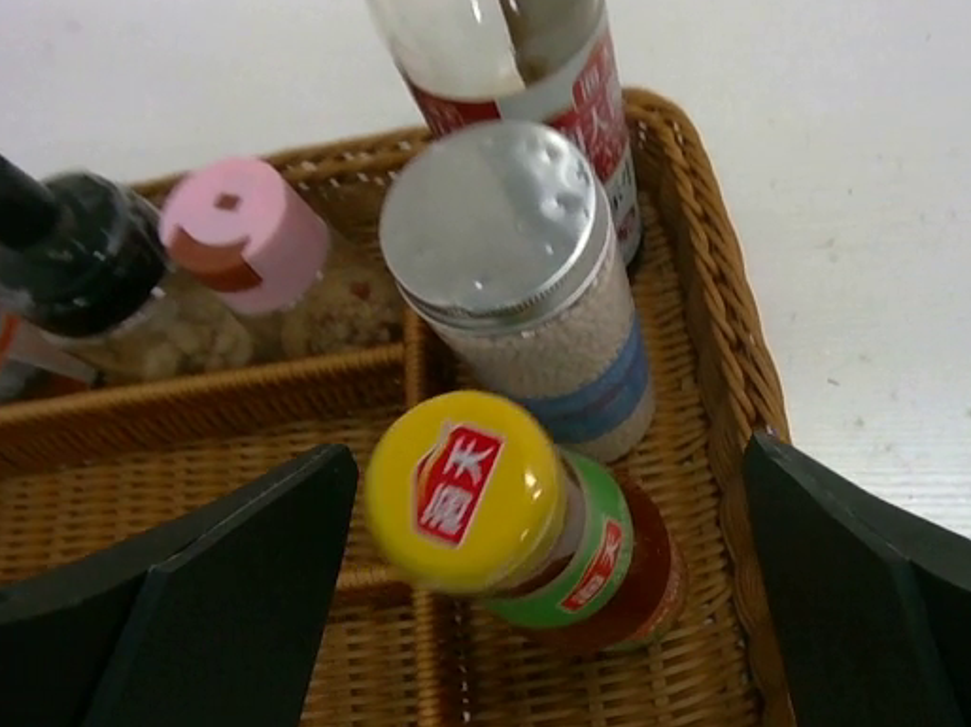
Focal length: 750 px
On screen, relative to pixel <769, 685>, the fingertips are higher.
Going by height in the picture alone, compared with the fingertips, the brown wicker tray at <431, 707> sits lower.
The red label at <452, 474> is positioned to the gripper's left.
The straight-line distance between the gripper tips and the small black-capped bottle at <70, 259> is 0.205 m.
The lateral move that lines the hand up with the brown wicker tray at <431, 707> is 0.040 m left.
